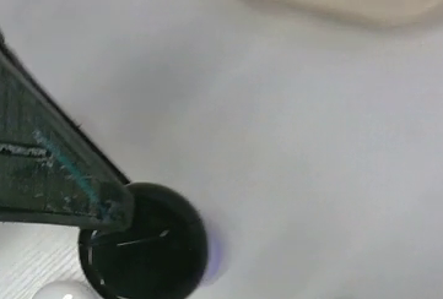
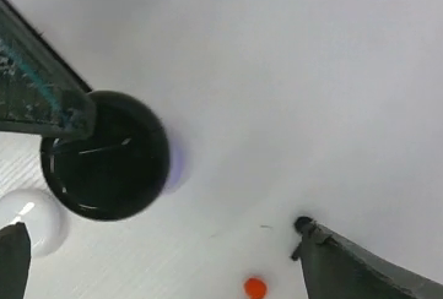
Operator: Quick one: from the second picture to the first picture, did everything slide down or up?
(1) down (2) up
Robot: 1
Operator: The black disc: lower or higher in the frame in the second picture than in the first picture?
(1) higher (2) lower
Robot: 1
